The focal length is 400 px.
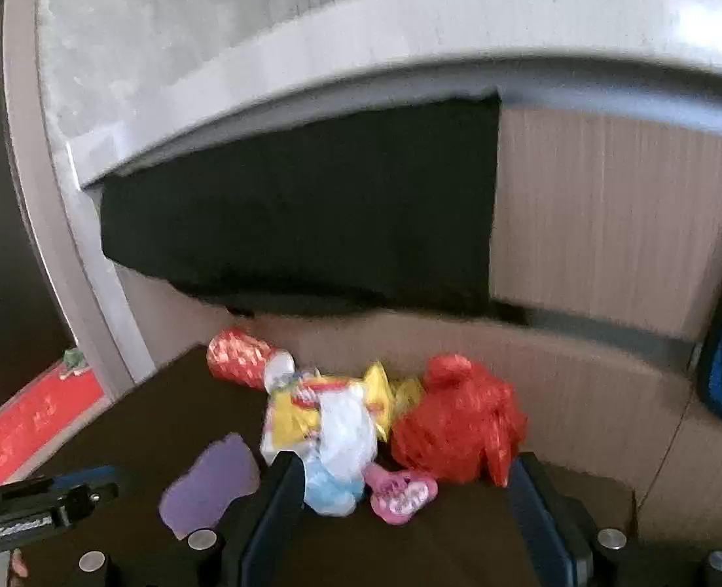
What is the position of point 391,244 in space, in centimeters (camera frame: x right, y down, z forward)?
(2.0, -3.4, 27.7)

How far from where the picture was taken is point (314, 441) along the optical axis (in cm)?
32.0

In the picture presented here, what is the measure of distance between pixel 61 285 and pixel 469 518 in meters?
0.875

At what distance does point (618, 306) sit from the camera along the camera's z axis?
20.9cm

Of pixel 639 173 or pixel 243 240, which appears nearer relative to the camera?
pixel 639 173

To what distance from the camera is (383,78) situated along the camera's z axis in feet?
0.790

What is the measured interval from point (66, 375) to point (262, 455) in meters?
1.860

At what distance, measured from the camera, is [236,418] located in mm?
408

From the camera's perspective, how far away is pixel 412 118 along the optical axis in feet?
0.779

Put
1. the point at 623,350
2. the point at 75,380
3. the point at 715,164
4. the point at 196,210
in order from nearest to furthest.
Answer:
the point at 715,164, the point at 623,350, the point at 196,210, the point at 75,380

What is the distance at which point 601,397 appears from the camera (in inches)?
9.42

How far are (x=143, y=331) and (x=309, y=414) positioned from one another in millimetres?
642

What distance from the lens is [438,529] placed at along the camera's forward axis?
256mm

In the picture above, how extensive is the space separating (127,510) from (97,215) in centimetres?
63.3

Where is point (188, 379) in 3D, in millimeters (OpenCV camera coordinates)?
(-230, 106, 491)

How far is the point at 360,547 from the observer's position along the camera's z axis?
0.829ft

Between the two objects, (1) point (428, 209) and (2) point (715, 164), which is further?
(1) point (428, 209)

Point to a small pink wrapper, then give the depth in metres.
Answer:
(405, 494), 0.275 metres
